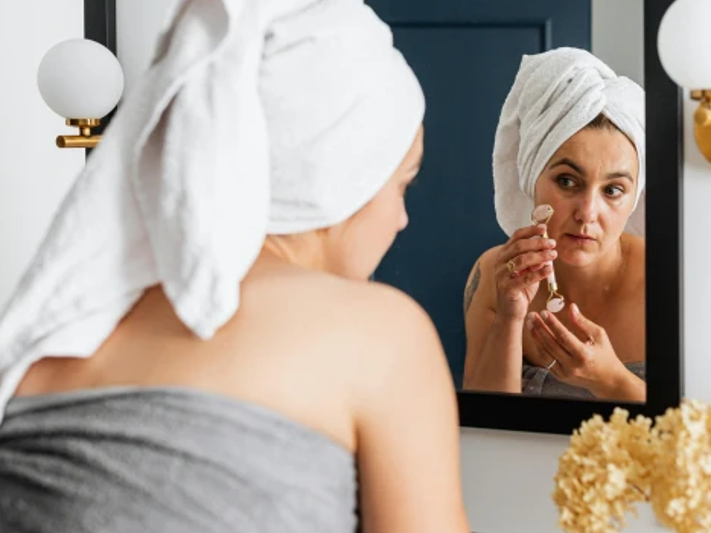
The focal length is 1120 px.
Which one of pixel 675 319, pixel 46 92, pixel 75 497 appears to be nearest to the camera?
pixel 75 497

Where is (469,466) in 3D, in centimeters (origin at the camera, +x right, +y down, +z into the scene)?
(14, 24, 134)

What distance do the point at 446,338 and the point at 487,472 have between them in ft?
0.55

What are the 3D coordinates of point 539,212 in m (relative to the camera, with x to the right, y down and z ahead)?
(0.21, -0.06, 1.25)

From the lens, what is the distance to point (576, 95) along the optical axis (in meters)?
1.23

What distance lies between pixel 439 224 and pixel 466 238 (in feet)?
0.13

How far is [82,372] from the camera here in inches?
32.9

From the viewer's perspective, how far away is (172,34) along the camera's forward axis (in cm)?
89

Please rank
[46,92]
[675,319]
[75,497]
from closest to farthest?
[75,497] < [675,319] < [46,92]

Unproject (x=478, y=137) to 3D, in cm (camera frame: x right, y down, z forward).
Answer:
(14, -15, 130)

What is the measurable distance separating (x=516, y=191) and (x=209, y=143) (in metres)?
0.55

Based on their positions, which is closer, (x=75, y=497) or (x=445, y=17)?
(x=75, y=497)

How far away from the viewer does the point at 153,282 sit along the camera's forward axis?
2.81ft

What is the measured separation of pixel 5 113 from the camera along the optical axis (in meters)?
1.72

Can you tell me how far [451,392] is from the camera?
0.88 meters

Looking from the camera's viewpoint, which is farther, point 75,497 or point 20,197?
point 20,197

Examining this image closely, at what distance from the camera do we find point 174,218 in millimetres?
804

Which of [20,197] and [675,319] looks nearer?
[675,319]

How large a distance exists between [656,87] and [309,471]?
0.63 m

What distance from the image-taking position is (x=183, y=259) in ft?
2.61

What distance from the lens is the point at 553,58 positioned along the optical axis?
4.08 feet

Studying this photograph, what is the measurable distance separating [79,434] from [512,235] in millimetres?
631

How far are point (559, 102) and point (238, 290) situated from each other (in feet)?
1.88
